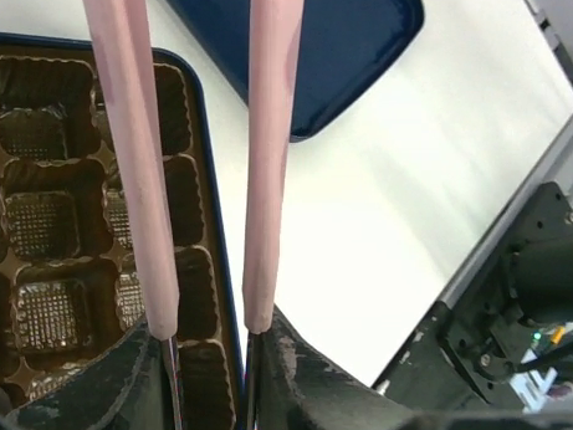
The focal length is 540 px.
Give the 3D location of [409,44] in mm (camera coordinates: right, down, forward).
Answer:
(89, -126, 417)

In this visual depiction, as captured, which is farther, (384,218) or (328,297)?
(384,218)

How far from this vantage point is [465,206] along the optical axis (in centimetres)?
43.5

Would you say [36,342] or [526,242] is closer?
[36,342]

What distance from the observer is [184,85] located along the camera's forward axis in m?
0.250

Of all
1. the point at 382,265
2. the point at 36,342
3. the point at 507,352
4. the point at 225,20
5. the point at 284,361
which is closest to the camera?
the point at 284,361

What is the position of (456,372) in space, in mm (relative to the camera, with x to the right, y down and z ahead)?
(120, 112, 394)

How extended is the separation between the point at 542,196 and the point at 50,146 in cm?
39.7

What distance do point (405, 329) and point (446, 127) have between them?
0.165 metres

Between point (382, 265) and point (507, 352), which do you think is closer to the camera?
point (382, 265)

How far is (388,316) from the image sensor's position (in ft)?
1.210

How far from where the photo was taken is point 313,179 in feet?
1.160

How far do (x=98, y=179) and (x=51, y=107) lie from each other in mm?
58

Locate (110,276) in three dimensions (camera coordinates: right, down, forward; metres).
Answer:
(-0.076, 0.027, 0.224)

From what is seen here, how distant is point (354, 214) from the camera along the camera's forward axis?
36.8 centimetres

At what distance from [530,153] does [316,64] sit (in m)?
0.234

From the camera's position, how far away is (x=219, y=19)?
13.00 inches

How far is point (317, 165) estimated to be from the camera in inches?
14.05

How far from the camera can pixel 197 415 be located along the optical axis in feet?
0.766

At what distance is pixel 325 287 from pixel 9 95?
211 mm

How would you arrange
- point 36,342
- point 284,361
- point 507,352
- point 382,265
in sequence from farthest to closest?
point 507,352 → point 382,265 → point 36,342 → point 284,361

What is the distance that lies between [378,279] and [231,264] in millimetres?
113

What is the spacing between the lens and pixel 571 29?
61.9 centimetres
